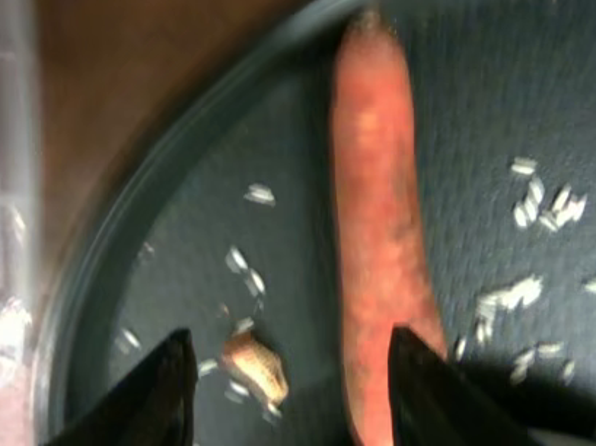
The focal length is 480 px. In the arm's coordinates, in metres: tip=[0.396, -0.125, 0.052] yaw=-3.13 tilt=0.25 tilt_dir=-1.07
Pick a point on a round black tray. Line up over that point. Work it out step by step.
Round black tray: at (519, 2)
Spot straight below the gripper: (313, 253)
Offset right in the image ~ 0.052 m
Offset up in the image ~ 0.073 m
Image right, in the arm's axes = (cos(yaw), sin(yaw)) = (cos(-3.13), sin(-3.13)) = (-1.000, -0.012)
Image up, in the arm's axes = (-sin(yaw), cos(yaw)) = (0.012, -1.000)
Move = offset right * image right + offset up * image up = 0.052 * (-1.000, -0.012) + 0.073 * (0.012, -1.000) = (-0.051, -0.074) m
Goal = tip + move = (0.396, -0.125) + (-0.051, -0.074) = (0.345, -0.199) m
Distance to move = sqrt((-0.051)**2 + (-0.074)**2) = 0.090 m
Lined up already (within 0.02 m)? 0.090 >= 0.02, so no
